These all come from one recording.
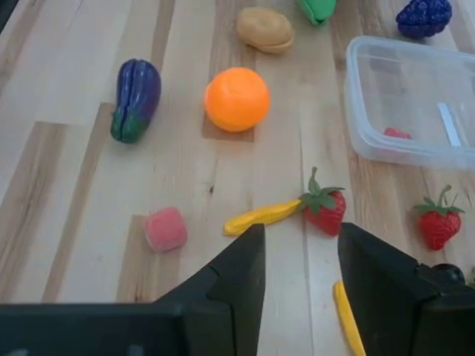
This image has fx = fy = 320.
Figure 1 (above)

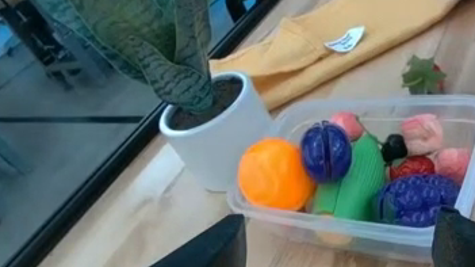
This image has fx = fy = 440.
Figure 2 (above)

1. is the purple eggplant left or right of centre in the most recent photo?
Right
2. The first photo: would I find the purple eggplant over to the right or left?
Left
